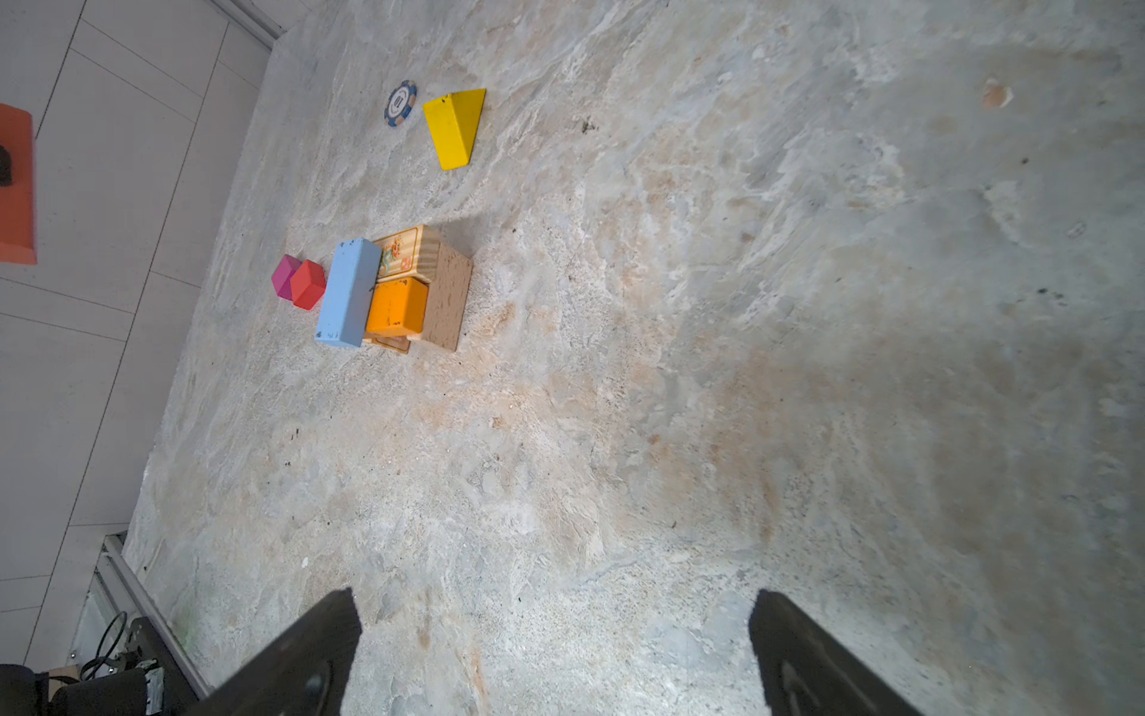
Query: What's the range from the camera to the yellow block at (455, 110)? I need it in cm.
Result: 27.9
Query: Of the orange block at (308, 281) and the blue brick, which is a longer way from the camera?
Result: orange block
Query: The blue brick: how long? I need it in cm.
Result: 6.2
